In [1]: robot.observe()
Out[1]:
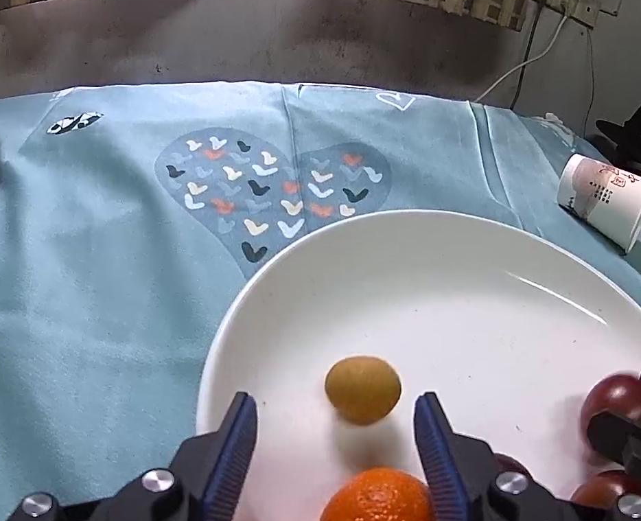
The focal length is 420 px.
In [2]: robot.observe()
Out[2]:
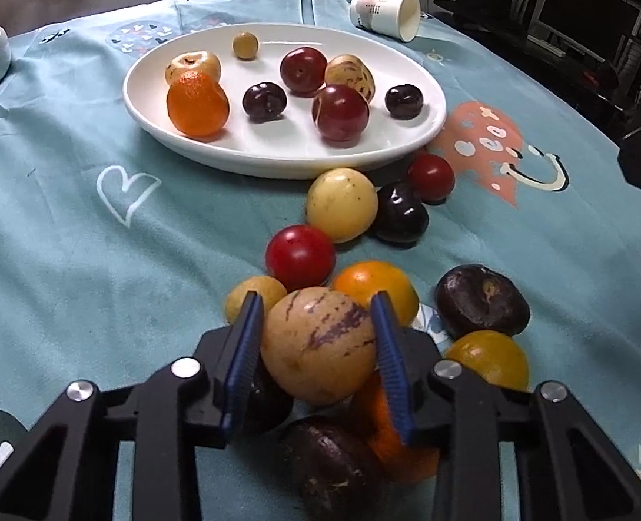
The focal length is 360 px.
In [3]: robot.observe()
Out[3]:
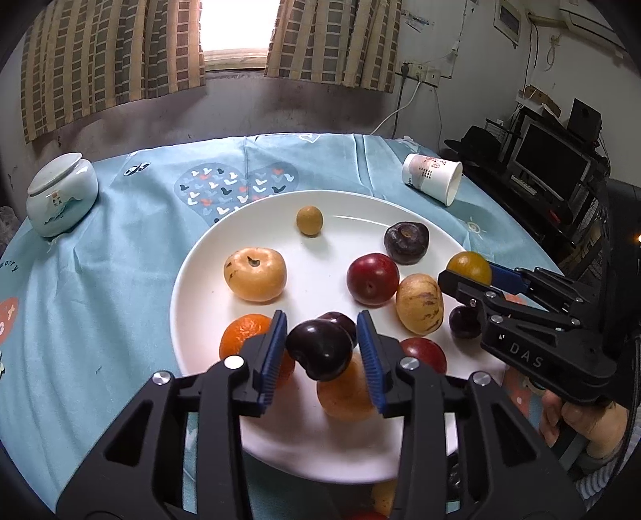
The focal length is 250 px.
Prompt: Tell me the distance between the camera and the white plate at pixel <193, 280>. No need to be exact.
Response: 16cm

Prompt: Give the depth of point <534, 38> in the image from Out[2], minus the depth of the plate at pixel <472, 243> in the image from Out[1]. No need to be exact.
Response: 62cm

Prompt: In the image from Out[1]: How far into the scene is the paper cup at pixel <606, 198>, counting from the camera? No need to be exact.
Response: 30cm

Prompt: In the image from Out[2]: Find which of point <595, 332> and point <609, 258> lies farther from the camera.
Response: point <609, 258>

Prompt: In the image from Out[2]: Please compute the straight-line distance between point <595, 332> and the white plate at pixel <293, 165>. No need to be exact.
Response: 20cm

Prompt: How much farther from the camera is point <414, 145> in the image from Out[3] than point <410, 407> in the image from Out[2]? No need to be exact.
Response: 42cm

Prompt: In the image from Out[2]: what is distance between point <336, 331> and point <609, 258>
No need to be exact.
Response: 23cm

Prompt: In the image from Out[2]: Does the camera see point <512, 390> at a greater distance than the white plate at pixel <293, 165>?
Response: nope

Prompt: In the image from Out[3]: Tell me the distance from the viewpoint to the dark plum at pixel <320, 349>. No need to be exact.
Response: 11cm

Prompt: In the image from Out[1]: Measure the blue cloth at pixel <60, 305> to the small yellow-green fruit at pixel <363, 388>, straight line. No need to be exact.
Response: 15cm

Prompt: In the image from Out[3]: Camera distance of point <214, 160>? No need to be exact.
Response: 33cm

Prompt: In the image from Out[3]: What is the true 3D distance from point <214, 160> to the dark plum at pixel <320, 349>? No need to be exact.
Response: 33cm

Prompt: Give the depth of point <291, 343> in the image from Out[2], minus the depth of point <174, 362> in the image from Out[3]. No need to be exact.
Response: -3cm

